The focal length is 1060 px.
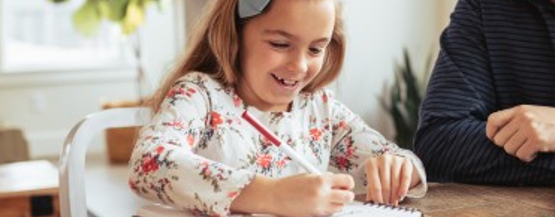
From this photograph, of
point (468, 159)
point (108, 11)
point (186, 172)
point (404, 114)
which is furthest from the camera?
point (108, 11)

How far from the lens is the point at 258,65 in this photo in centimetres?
169

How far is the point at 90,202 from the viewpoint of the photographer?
478 centimetres

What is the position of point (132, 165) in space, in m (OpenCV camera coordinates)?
(-0.20, 0.08, 1.53)

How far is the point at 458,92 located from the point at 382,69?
1.88m

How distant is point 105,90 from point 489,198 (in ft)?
20.1

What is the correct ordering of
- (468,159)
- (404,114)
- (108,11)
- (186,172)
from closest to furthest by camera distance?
(186,172) < (468,159) < (404,114) < (108,11)

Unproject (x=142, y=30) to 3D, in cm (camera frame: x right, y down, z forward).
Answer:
(-93, -54, 751)

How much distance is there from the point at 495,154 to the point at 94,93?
19.6 feet

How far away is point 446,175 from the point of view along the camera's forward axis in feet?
5.79

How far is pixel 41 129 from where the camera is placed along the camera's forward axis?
24.1 feet

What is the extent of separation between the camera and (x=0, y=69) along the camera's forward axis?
7.23 meters

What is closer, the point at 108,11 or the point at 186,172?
the point at 186,172

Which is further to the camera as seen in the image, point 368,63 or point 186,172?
point 368,63

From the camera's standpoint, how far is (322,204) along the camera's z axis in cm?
134

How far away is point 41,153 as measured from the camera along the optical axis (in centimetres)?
727

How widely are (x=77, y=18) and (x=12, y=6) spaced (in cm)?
207

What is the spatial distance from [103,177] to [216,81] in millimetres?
4005

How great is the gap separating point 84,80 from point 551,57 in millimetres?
5850

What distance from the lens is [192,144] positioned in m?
1.65

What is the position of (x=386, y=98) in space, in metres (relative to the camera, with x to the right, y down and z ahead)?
(0.39, -0.04, 3.74)

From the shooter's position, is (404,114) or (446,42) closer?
(446,42)

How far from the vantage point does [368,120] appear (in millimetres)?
3738
